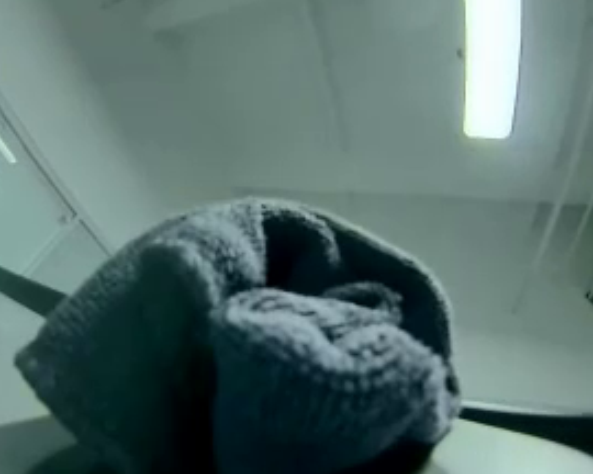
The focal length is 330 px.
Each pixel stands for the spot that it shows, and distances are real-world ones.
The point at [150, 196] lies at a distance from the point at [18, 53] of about 1.2 metres.
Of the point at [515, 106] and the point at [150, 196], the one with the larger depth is the point at [150, 196].
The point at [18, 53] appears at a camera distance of 1.2 metres.
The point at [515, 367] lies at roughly 1.9 metres from the camera.
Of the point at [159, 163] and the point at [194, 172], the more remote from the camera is the point at [194, 172].
